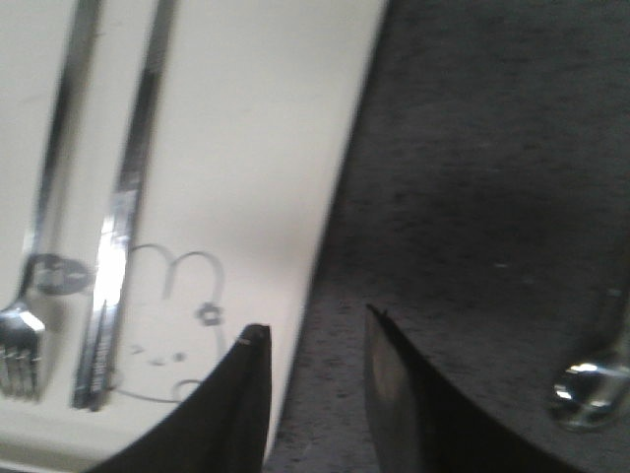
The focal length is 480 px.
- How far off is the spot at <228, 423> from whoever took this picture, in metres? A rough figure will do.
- Its depth is about 0.07m.
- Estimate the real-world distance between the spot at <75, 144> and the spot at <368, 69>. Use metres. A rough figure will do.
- That's roughly 0.13m.
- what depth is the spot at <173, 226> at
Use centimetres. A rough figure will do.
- 21cm, roughly.
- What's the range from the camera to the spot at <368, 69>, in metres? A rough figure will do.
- Somewhere near 0.21m.
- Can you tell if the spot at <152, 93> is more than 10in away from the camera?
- no
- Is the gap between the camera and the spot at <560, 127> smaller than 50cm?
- yes
